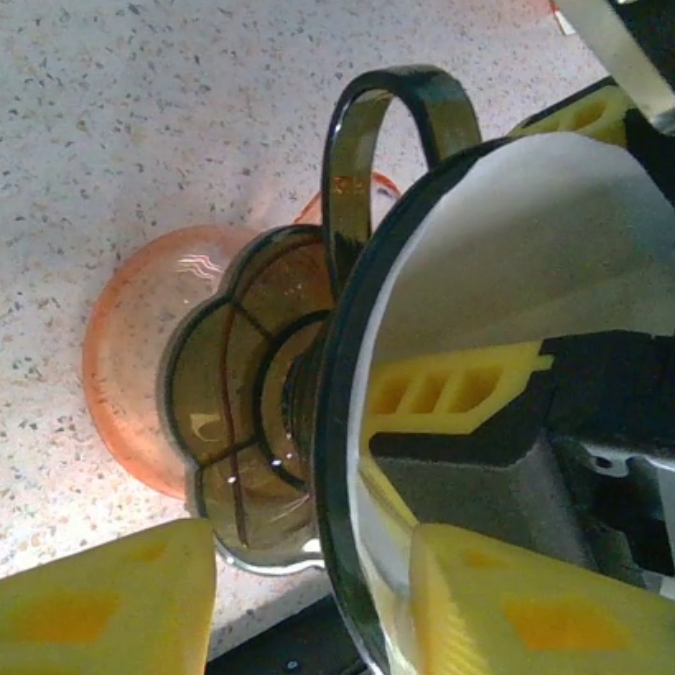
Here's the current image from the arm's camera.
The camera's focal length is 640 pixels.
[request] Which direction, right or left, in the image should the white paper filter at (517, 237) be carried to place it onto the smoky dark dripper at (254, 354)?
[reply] left
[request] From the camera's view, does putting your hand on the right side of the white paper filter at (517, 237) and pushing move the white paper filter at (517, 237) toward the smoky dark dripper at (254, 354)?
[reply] yes
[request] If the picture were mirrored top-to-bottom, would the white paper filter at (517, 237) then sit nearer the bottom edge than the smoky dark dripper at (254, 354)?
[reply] yes
